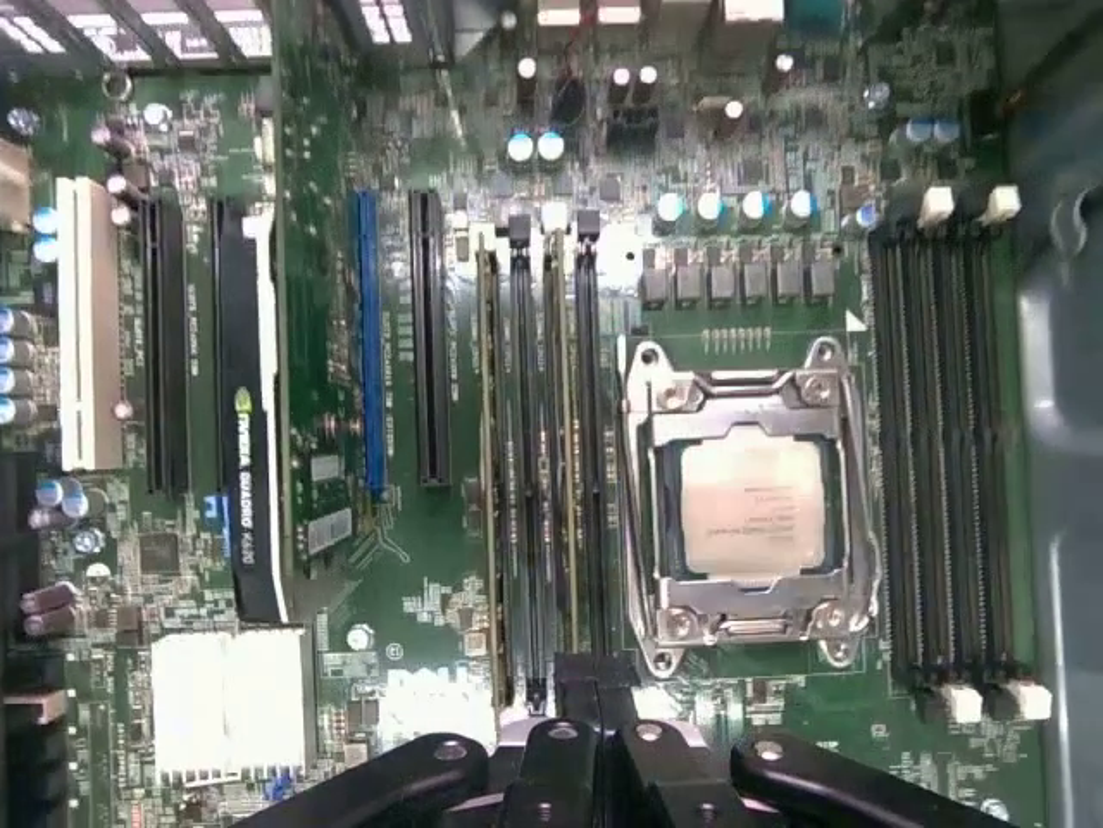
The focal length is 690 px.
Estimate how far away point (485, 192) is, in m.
0.215
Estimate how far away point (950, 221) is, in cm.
20.7
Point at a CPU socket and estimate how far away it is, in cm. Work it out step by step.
Position in the image: (745, 499)
Edges: (741, 371), (754, 643)
Span in the image = √((754 - 741)² + (643 - 371)²) = 272 px
Actual span ≈ 8.3 cm
Depth = focal length × actual span / span in the image = 690 × 8.3 / 272 = 21.1 cm
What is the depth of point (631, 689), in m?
0.146
